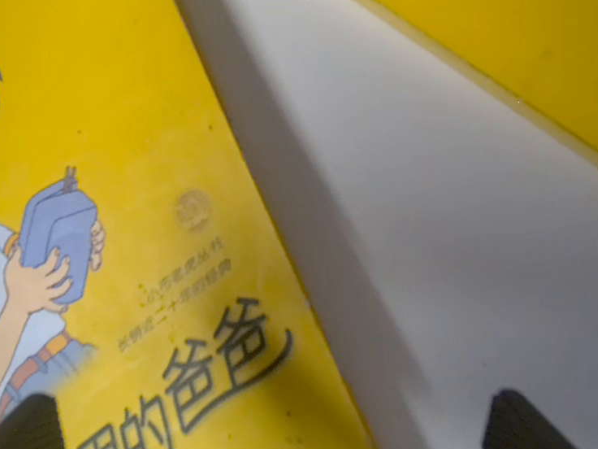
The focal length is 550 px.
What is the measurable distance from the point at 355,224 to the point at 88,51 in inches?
3.15

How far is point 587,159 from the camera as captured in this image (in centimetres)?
13.1

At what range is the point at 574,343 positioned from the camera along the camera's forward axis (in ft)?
0.442

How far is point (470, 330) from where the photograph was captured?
0.138 meters

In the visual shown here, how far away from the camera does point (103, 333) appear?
140 millimetres

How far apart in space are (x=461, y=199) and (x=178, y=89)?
73 millimetres

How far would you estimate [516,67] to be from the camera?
12.6cm

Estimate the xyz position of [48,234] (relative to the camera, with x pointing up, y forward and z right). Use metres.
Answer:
(-0.002, 0.141, -0.065)

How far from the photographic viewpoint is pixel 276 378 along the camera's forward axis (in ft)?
0.438

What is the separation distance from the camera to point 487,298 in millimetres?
137

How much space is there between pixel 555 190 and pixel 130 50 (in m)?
0.108

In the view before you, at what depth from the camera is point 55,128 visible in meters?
0.138

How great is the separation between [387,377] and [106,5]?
0.366ft

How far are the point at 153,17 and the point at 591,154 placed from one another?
10.8 centimetres

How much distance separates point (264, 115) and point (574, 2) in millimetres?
77

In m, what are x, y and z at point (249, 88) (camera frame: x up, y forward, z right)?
(0.034, 0.140, -0.013)

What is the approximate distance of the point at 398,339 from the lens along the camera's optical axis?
0.140m

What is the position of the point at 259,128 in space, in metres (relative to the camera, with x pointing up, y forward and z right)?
(0.024, 0.140, -0.010)
